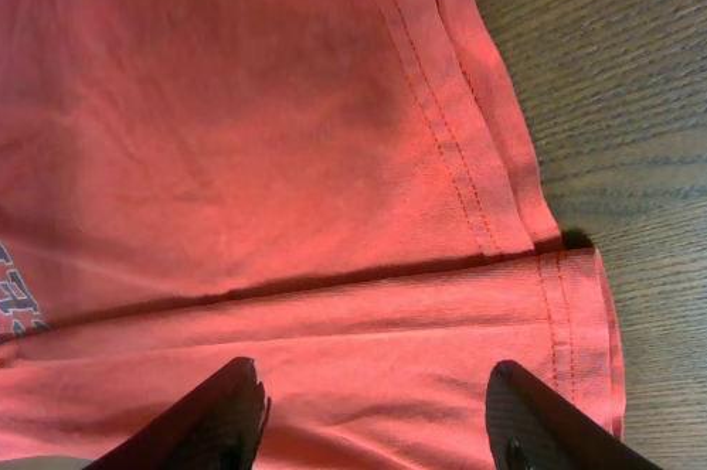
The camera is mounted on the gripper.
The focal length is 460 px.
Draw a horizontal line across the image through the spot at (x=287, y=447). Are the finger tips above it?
yes

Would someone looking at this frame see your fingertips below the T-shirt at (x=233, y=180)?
yes

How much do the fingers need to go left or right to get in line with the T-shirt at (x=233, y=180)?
left by 63 millimetres

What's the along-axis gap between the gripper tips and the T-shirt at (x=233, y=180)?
121 millimetres

